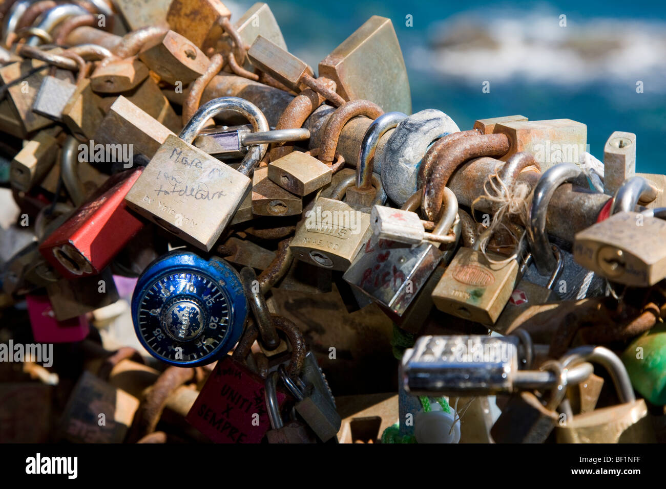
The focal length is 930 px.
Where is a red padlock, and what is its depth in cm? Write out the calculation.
Position in the image: (239, 395)
Edges: (210, 438), (290, 322)
Size in the image = √((290 − 210)² + (438 − 322)²) = 141 px
Physical size ≈ 6.7 cm
Distance = focal length × physical size ÷ size in the image = 930 × 6.7 ÷ 141 = 44.2 cm
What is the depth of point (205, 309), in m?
0.42
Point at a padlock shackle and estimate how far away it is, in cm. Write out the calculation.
Position in the image: (540, 214)
Edges: (539, 272), (557, 164)
Size in the image = √((557 − 539)² + (272 − 164)²) = 109 px
Physical size ≈ 4.2 cm
Distance = focal length × physical size ÷ size in the image = 930 × 4.2 ÷ 109 = 35.8 cm
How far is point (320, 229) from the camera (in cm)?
40.1
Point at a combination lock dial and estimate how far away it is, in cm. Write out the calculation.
Position in the image: (189, 309)
Edges: (132, 318), (246, 299)
Size in the image = √((246 − 132)² + (318 − 299)²) = 116 px
Physical size ≈ 5.3 cm
Distance = focal length × physical size ÷ size in the image = 930 × 5.3 ÷ 116 = 42.5 cm
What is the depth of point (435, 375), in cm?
31.5
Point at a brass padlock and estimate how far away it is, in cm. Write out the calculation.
Position in the image: (195, 179)
Edges: (164, 226), (249, 102)
Size in the image = √((249 − 164)² + (226 − 102)²) = 150 px
Physical size ≈ 6.6 cm
Distance = focal length × physical size ÷ size in the image = 930 × 6.6 ÷ 150 = 40.9 cm
